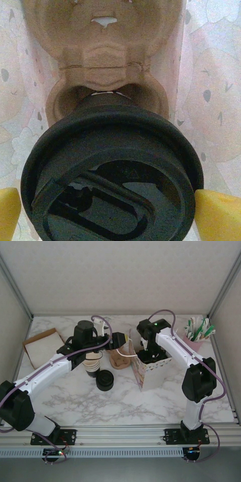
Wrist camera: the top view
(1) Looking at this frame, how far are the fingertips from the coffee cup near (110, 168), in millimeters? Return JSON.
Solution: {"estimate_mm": 26}
